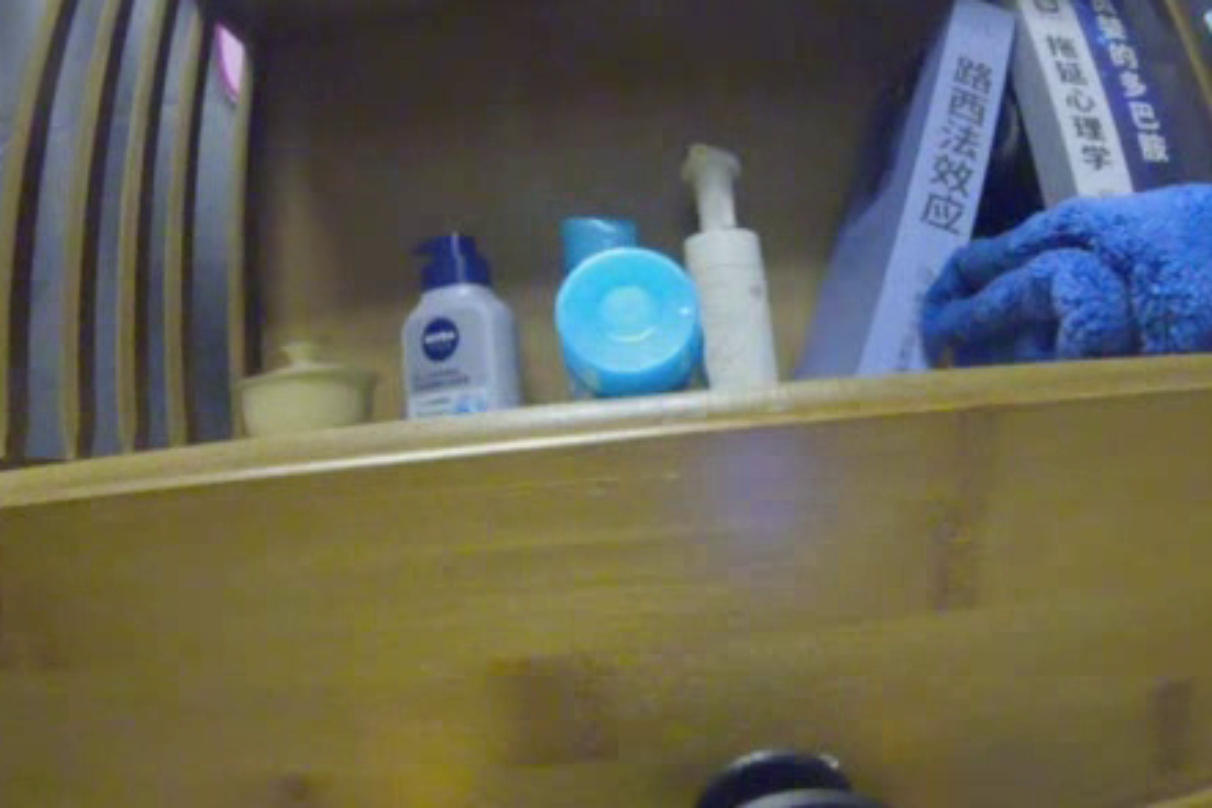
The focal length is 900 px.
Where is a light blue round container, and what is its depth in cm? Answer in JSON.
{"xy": [625, 320], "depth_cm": 18.6}
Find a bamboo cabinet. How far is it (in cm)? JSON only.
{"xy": [663, 586], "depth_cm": 16.9}
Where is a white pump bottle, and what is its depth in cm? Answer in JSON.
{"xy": [724, 273], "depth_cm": 47.2}
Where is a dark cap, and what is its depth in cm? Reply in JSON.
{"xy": [452, 259], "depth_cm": 44.7}
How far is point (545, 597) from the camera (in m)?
0.17
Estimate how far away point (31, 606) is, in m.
0.17
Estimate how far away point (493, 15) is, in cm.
52.5
